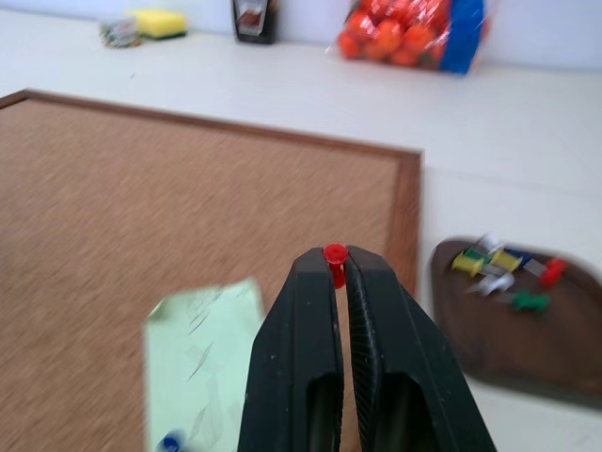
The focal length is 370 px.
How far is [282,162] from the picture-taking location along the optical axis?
0.940ft

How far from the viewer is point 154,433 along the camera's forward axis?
0.421ft

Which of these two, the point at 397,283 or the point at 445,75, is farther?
the point at 445,75

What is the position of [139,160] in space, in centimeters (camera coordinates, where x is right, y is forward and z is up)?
(-11.8, 27.9, 4.9)

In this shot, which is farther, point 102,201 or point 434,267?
point 102,201

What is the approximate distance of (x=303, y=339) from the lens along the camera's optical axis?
2.52 inches

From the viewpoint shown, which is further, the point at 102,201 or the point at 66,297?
the point at 102,201

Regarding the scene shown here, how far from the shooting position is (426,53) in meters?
0.542

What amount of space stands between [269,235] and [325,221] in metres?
0.037

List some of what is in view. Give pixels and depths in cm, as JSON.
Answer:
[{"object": "tiny red plastic-headed pushpin", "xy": [336, 252], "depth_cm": 9.7}]

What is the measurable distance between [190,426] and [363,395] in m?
0.092

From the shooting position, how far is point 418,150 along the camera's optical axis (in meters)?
0.339

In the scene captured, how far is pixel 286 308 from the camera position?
0.075 m

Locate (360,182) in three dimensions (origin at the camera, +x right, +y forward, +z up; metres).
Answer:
(0.047, 0.268, 0.031)

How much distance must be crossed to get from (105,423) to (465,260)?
0.183 meters

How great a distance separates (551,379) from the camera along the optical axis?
0.152 metres

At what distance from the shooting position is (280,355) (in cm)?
6.4
